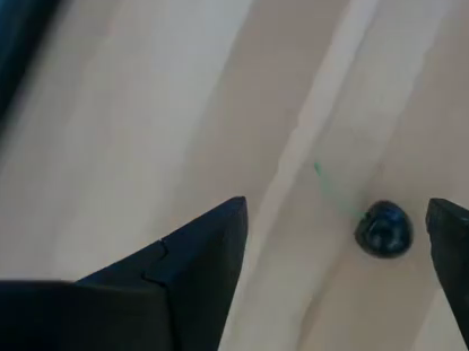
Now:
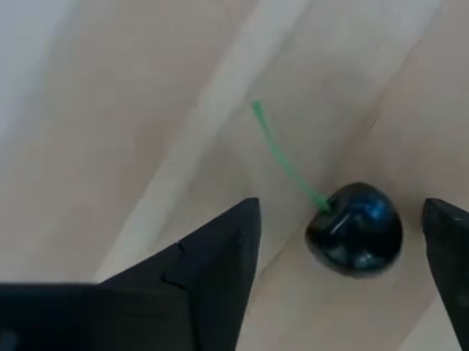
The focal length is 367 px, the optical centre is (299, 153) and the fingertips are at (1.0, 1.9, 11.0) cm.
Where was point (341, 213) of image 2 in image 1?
[374, 219]
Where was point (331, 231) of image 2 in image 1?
[369, 231]
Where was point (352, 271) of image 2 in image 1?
[383, 254]
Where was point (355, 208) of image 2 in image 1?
[382, 215]
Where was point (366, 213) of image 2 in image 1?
[389, 218]
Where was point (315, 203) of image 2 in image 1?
[357, 216]
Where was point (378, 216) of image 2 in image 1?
[396, 218]
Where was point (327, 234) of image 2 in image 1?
[367, 232]
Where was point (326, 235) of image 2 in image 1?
[366, 233]
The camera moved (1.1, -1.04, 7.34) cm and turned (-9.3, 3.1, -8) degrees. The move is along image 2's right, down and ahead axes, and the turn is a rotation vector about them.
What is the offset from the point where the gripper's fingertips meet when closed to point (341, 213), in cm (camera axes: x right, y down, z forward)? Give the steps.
Same point in image 1: (374, 219)
Lens distortion: small
Corrected for the turn = (374, 219) rotated by (9.3, -3.1, 8) degrees = (347, 167)
Parallax in y = 167 − 213 = -46 px
Pixels from centre = 167 − 153 = 14 px
Depth = (focal length × move down − pixels from centre × move ahead) / parallax = (367 × (-1.04) − 14 × 7.34) / (-46) = (-381.68 − 102.76) / (-46) = -484.44 / (-46) = 10.5 cm
Right of the camera = (x − centre x) × depth / focal length = (341 − 299) × 10.5 / 367 = 1.2 cm
Down from the camera = (y − centre y) × depth / focal length = (213 − 153) × 10.5 / 367 = 1.7 cm
Offset = (right, down, depth) − fingertips = (1.2, 1.7, 10.5) − (1.0, 1.9, 11.0) = (0.2, -0.2, -0.5) cm
Is that point where the fingertips would close? yes
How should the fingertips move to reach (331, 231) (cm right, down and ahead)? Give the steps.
Same point in image 1: (369, 231)
Lens distortion: small
Corrected for the turn = (369, 231) rotated by (9.3, -3.1, 8) degrees = (340, 177)
Parallax in y = 177 − 231 = -54 px
Pixels from centre = 177 − 153 = 24 px
Depth = (focal length × move down − pixels from centre × move ahead) / parallax = (367 × (-1.04) − 24 × 7.34) / (-54) = (-381.68 − 176.16) / (-54) = -557.84 / (-54) = 10.3 cm
Right of the camera = (x − centre x) × depth / focal length = (331 − 299) × 10.3 / 367 = 0.9 cm
Down from the camera = (y − centre y) × depth / focal length = (231 − 153) × 10.3 / 367 = 2.2 cm
Offset = (right, down, depth) − fingertips = (0.9, 2.2, 10.3) − (1.0, 1.9, 11.0) = (-0.1, 0.3, -0.7) cm
Is that point where the fingertips would close? yes
